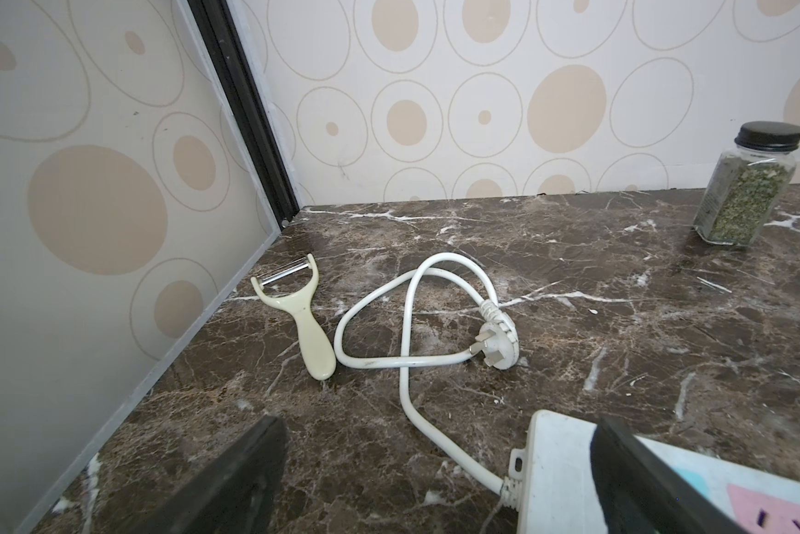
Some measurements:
[request] In this photo, would you say the peeler is down or up from the spice jar?
[reply] Down.
[request] which direction does the peeler need to be dragged to reach the spice jar, right or left?
[reply] Right.
